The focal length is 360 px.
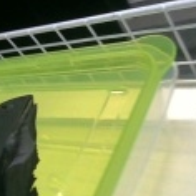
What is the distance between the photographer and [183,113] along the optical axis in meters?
0.198

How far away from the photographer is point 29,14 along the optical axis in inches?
59.84

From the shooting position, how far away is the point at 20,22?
148.9 centimetres

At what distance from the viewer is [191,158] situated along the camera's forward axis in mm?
176

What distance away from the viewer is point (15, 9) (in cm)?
146.3

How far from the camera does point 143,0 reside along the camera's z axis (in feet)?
6.547

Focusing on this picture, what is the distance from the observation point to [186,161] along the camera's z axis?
176 mm

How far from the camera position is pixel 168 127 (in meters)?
0.197
